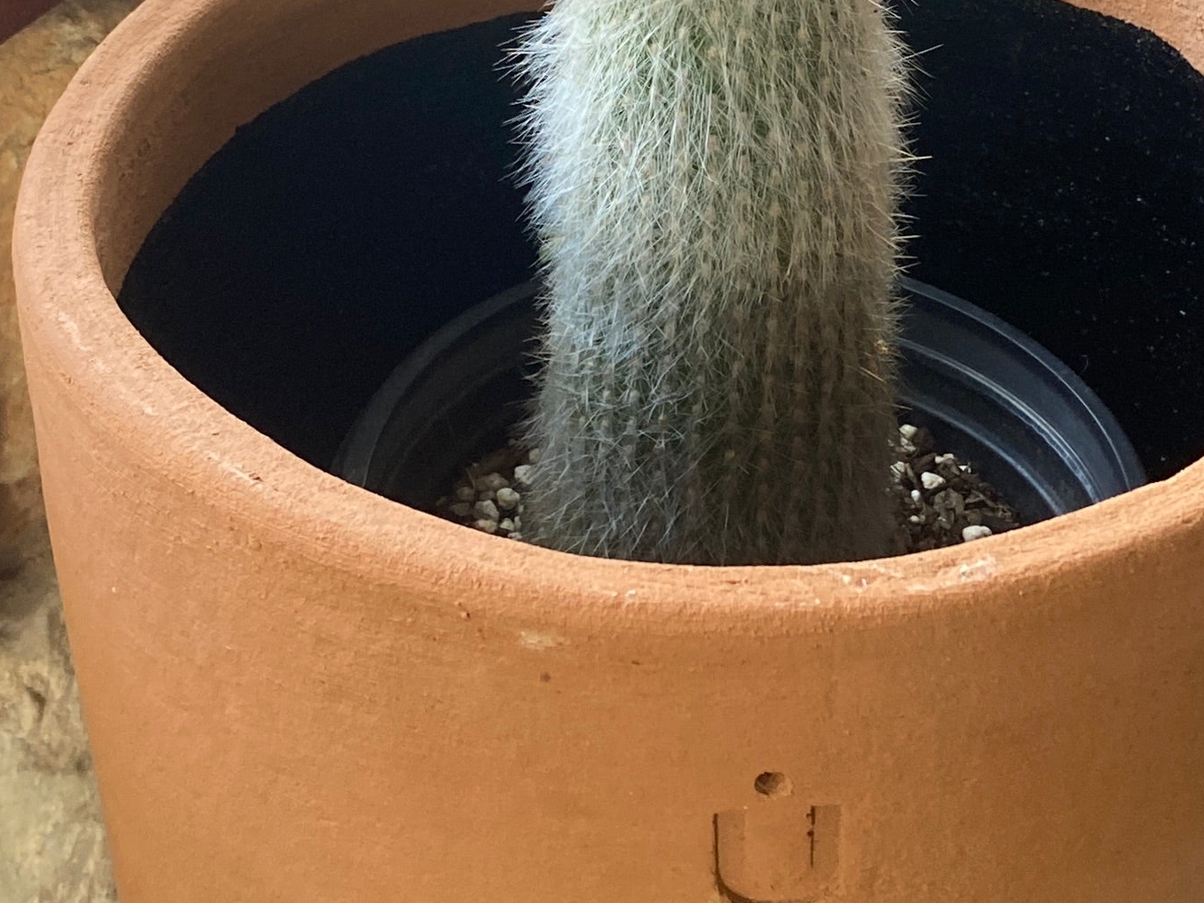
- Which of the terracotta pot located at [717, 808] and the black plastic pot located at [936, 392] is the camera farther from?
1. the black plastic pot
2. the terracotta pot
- 1
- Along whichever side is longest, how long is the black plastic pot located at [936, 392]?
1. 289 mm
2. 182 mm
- 2
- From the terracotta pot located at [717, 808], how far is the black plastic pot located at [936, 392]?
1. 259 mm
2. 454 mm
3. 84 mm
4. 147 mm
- 1
